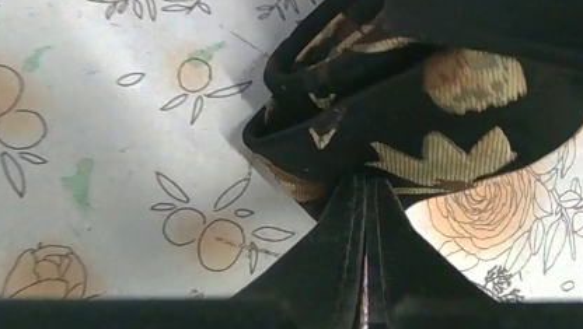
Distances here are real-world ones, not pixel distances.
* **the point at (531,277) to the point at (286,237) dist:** 80 mm
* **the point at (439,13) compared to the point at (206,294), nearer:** the point at (439,13)
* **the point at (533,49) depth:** 92 mm
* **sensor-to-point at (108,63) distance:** 144 mm
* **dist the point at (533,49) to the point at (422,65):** 24 mm
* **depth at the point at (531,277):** 181 mm
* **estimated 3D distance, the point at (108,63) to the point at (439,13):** 82 mm
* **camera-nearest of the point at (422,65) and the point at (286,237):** the point at (422,65)
